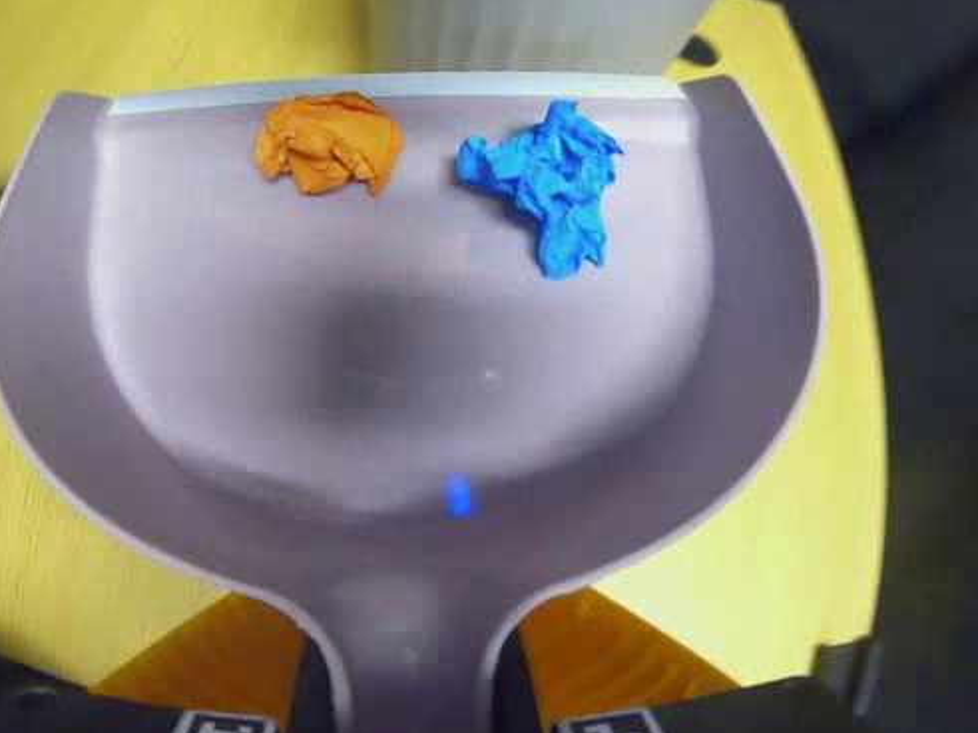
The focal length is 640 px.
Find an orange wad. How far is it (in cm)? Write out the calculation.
Location: (329, 144)
Endpoints: (255, 144), (403, 144)
Apparent span = 403 - 255 = 148 px
Physical span ≈ 4.5 cm
Depth = focal length × physical span / apparent span = 640 × 4.5 / 148 = 19.5 cm
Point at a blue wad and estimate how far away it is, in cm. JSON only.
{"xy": [548, 180], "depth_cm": 17.4}
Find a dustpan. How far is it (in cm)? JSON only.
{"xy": [409, 343], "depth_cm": 17.3}
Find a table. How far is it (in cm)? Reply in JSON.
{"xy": [86, 26], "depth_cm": 47.4}
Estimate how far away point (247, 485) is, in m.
0.156
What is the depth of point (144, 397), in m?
0.165
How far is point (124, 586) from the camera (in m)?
0.288
